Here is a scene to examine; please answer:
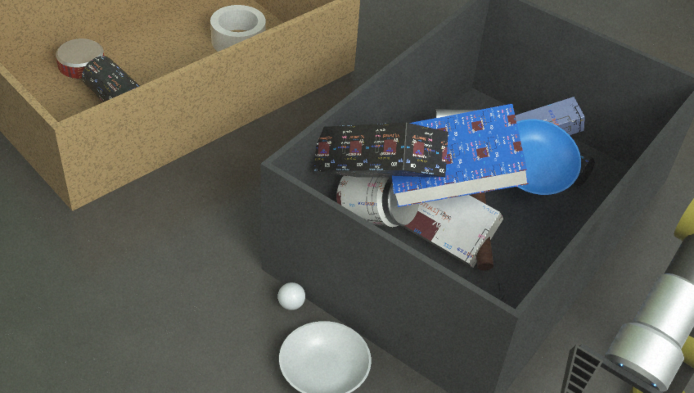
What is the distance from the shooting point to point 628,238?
1480 mm

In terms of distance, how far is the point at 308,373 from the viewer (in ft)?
4.120

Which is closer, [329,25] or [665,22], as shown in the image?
[329,25]

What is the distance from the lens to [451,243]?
1391 mm

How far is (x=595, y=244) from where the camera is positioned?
50.38 inches

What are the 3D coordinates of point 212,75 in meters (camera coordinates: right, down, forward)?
(-0.219, -0.196, 1.485)

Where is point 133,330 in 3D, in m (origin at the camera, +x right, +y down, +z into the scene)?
(-0.301, 0.189, 1.293)

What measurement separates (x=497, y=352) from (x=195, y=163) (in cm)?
64.9

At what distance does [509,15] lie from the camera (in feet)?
5.188

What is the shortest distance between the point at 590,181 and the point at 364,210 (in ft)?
1.455

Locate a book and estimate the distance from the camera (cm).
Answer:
(470,157), 129.1 cm

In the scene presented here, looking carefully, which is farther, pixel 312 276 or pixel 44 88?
pixel 44 88

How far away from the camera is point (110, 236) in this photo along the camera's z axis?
1.413m

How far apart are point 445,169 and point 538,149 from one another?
0.305 meters

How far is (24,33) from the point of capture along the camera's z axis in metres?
1.662

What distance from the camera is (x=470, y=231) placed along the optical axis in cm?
138.7

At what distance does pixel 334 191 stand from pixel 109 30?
639 millimetres

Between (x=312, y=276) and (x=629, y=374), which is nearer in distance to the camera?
(x=629, y=374)
